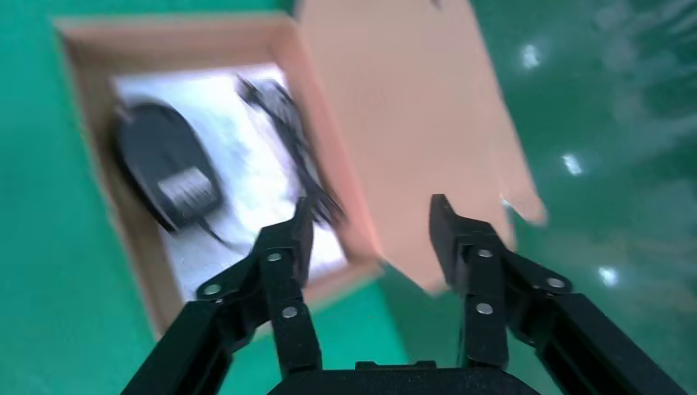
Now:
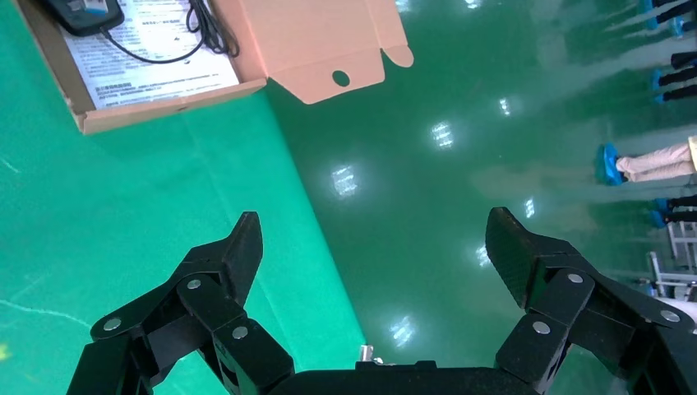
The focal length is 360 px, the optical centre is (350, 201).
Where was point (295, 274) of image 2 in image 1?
out of view
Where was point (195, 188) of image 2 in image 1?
out of view
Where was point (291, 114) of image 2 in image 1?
[400, 285]
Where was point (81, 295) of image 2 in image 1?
out of view
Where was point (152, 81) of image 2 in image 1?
hidden
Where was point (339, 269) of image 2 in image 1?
out of view
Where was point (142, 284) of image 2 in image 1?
out of view
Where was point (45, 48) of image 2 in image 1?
[146, 260]
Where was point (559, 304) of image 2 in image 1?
on the gripper
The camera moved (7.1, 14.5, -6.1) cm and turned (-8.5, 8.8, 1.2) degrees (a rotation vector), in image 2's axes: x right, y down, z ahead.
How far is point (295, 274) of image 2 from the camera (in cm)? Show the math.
In image 1: out of view, so can't triangulate
Depth by eye ≈ 45.5 cm
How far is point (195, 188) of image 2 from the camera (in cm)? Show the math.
In image 1: out of view, so can't triangulate
Depth by eye ≈ 38.7 cm
